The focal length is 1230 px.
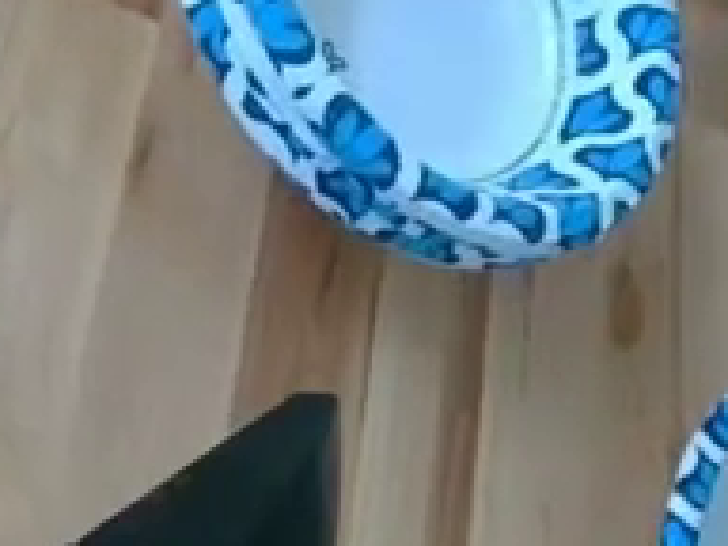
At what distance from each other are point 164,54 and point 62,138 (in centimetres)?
4.4

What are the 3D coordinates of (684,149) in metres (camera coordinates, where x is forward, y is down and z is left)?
(0.501, -0.051, -0.134)

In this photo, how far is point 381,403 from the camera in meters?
0.375

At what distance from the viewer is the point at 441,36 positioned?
42.1 cm

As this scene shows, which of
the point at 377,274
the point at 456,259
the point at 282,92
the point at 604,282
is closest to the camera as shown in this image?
the point at 282,92

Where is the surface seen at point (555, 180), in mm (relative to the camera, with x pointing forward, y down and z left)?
(388, -30, -62)

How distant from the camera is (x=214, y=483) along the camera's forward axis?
8.8cm

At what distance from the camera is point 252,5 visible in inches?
12.20

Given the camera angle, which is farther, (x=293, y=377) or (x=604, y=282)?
(x=604, y=282)

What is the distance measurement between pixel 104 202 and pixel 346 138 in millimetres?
70

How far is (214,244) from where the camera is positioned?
356 millimetres

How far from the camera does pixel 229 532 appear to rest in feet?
0.260

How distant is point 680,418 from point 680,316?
0.041m

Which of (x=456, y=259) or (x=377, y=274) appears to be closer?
(x=456, y=259)

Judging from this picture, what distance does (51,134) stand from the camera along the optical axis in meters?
0.334

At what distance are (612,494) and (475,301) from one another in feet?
0.279

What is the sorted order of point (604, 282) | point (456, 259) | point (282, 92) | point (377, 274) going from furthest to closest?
1. point (604, 282)
2. point (377, 274)
3. point (456, 259)
4. point (282, 92)

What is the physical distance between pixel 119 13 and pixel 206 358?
10.2 cm

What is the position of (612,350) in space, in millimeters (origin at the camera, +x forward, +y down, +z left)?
(444, 28, -91)

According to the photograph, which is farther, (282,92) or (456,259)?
(456,259)

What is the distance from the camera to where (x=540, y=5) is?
0.433 meters

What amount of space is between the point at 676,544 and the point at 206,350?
6.14 inches

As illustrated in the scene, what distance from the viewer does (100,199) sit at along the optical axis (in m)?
0.338
